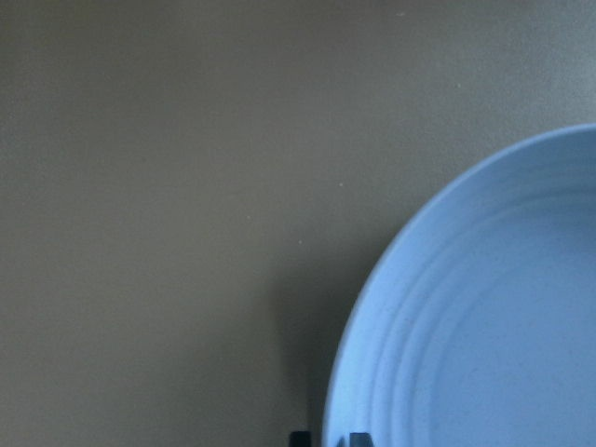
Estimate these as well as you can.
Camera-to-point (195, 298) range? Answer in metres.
0.167 m
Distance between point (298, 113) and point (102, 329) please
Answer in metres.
0.114 m
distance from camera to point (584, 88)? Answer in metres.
0.193 m
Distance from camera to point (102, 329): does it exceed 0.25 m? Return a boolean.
false
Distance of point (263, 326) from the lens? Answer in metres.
0.168 m
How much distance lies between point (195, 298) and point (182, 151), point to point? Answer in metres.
0.059 m
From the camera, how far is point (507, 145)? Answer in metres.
0.186 m
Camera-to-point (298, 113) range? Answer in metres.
0.180 m
